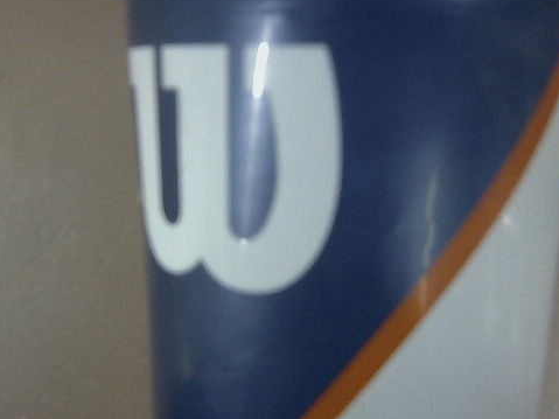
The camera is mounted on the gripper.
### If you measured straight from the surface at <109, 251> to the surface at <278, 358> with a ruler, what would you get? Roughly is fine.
130mm

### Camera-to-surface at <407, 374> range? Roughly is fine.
102mm

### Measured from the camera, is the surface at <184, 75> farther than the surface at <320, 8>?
Yes

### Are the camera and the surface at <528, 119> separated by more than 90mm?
Yes

